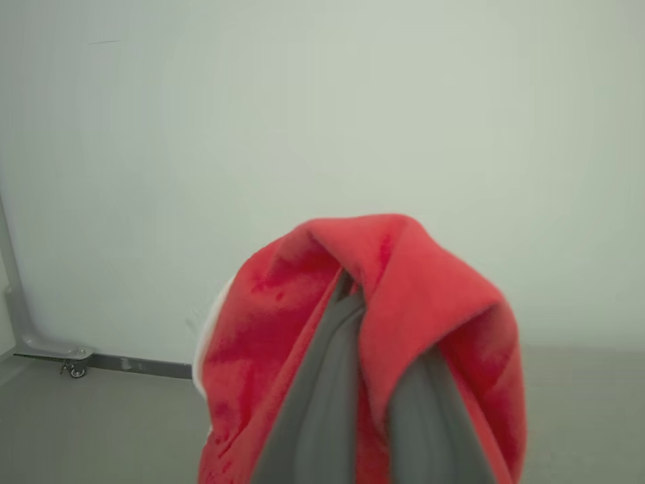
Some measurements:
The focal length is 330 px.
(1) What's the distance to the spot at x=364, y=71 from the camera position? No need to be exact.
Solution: Close to 68cm.
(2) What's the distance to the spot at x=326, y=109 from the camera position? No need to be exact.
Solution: Close to 72cm.
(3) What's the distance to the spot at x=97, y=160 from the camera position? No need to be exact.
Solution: Close to 87cm.
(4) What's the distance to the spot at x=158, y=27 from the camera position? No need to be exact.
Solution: Close to 75cm.
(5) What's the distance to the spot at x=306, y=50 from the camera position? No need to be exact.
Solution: Close to 70cm.
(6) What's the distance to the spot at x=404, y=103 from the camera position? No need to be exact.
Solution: Close to 68cm.
